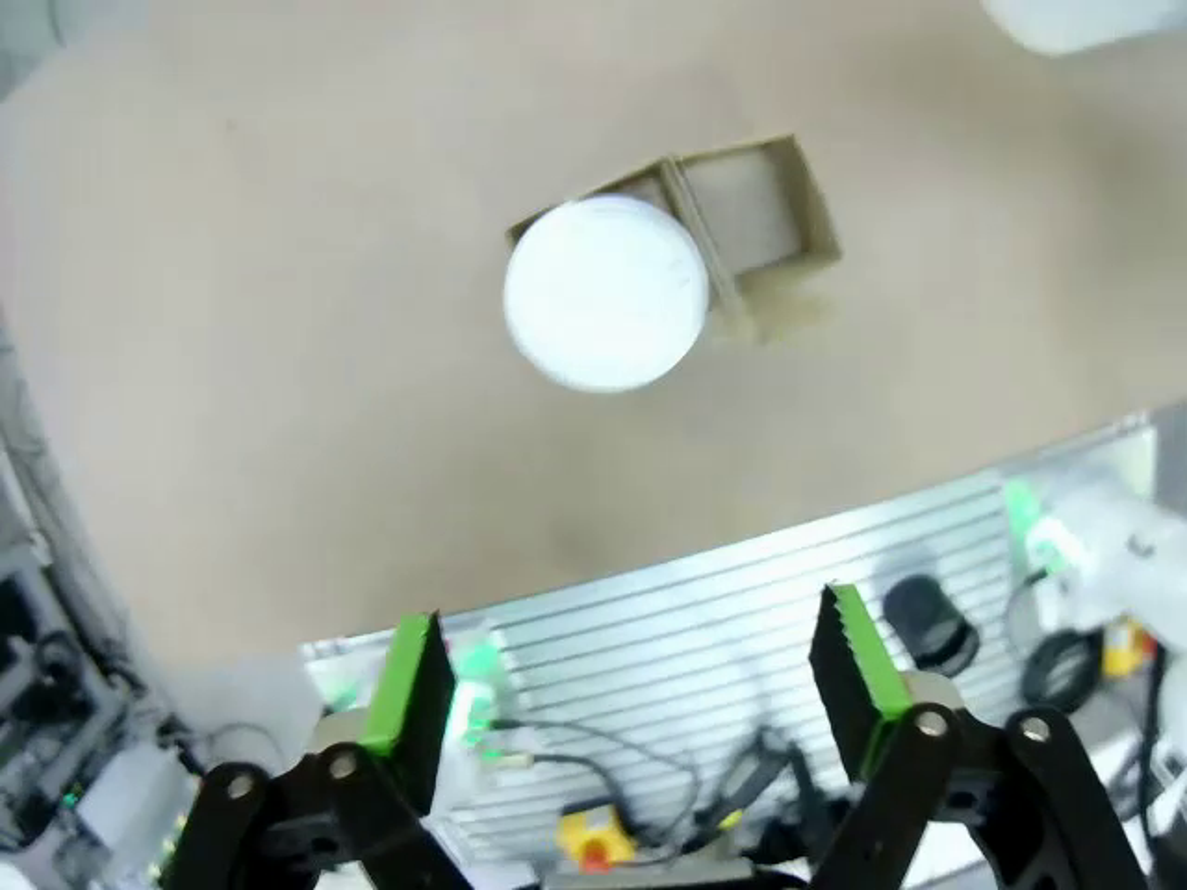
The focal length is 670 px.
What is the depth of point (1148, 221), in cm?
41.7
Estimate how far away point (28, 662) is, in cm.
136.7
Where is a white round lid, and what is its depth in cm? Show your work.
Location: (607, 279)
Opposite edges: (505, 293), (707, 293)
Size in the image = 707 − 505 = 202 px
Physical size ≈ 9.1 cm
Depth = focal length × physical size ÷ size in the image = 670 × 9.1 ÷ 202 = 30.2 cm
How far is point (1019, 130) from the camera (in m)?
0.406
